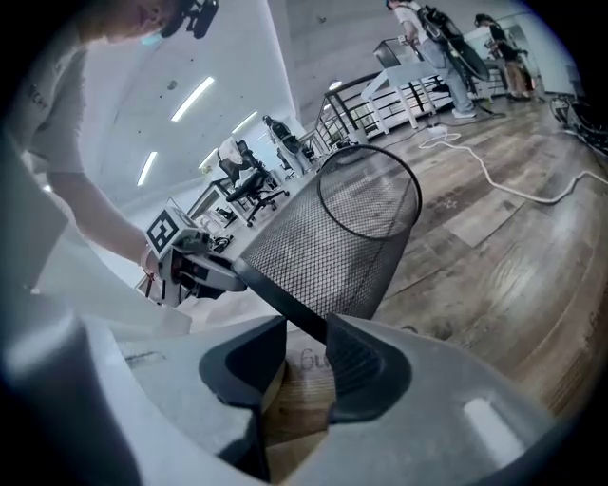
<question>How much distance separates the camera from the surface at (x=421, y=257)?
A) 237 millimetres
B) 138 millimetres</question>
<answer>A) 237 millimetres</answer>
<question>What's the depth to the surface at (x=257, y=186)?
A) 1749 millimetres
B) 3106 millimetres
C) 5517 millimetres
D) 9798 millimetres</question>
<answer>A) 1749 millimetres</answer>
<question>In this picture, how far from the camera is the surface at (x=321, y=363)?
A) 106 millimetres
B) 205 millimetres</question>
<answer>B) 205 millimetres</answer>
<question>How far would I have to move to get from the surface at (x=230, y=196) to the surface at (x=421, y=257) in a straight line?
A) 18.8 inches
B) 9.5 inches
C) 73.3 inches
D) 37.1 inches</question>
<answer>C) 73.3 inches</answer>
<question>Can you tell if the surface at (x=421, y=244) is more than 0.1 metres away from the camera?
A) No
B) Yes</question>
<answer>B) Yes</answer>
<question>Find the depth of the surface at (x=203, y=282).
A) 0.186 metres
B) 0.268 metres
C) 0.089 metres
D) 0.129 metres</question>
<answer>A) 0.186 metres</answer>
